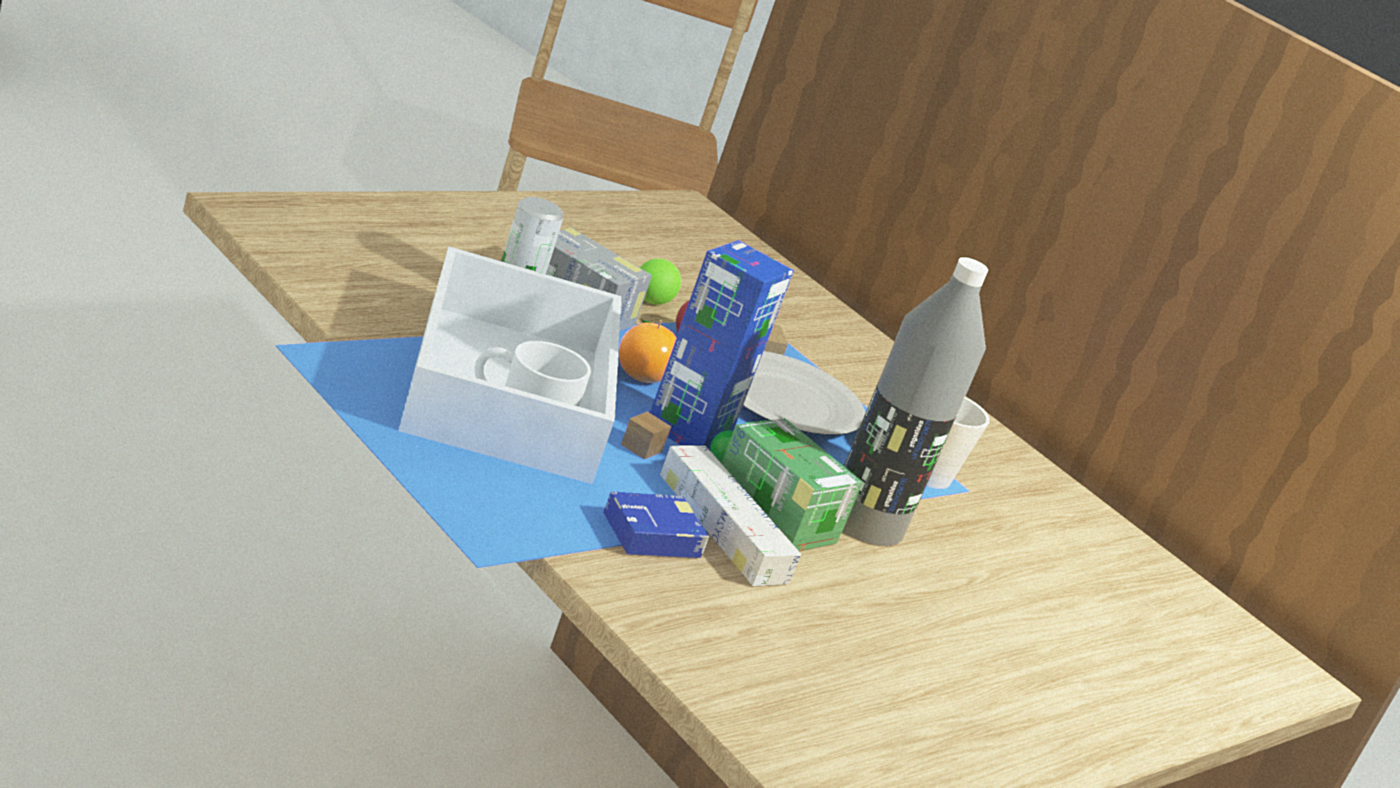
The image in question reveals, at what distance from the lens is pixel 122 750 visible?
2.659 m

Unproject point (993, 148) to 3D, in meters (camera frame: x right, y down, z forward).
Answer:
(0.367, -0.307, 2.442)

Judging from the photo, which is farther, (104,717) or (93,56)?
(93,56)

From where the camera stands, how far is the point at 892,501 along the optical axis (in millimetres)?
2014

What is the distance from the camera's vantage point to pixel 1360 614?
6.952 ft

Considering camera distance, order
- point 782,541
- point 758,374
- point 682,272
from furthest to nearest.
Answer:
point 682,272, point 758,374, point 782,541

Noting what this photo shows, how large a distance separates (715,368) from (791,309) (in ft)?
1.619

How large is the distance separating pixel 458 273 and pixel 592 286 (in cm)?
16.8

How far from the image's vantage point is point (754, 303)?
200.4 cm

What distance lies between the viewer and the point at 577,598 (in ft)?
5.833

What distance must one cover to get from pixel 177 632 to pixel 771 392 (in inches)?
44.80

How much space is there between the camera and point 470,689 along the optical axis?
3.025 metres

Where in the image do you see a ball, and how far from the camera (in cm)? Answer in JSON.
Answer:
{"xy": [661, 281], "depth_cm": 236.3}

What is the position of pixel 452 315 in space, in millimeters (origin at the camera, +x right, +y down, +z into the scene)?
(-277, -88, 2185)

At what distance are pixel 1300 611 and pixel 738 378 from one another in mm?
687

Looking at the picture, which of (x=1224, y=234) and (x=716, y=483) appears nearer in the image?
(x=716, y=483)

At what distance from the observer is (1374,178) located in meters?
2.070

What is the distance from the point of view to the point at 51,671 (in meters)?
2.754
